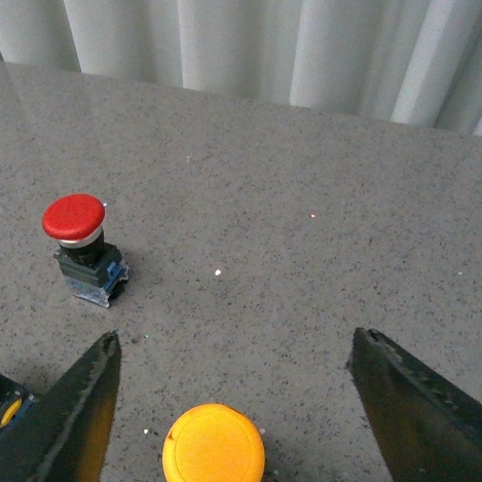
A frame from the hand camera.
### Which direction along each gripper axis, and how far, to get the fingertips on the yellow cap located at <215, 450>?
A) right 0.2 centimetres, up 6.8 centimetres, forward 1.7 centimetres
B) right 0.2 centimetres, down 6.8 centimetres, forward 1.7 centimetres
B

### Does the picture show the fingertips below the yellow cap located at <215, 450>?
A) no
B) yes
A

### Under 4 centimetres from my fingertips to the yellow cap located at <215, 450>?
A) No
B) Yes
A

